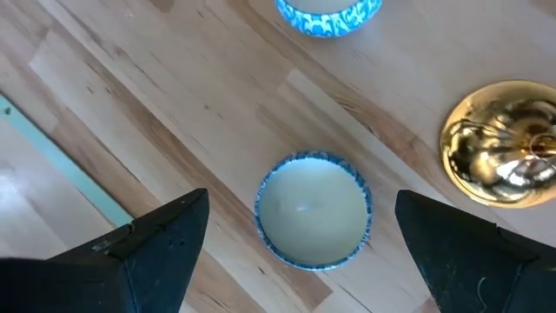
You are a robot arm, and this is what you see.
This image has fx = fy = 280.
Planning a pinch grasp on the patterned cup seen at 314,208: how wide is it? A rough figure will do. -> It measures about 59 millimetres.
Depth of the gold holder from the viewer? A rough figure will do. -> That's 139 millimetres.
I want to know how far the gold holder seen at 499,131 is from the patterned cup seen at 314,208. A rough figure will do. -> That's roughly 100 millimetres.
